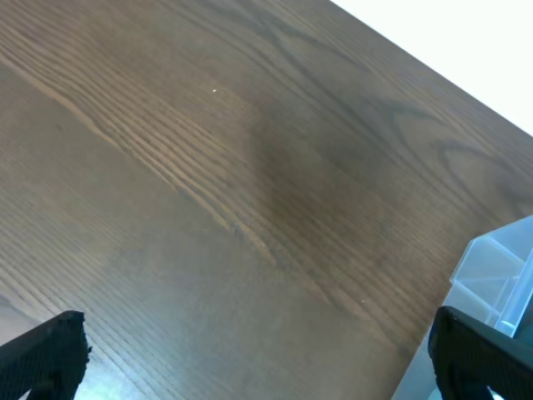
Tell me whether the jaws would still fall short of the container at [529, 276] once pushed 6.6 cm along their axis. yes
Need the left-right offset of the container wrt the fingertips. right: 22.2 cm
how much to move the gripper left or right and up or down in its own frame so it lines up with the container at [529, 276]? right: 22.2 cm; down: 10.7 cm
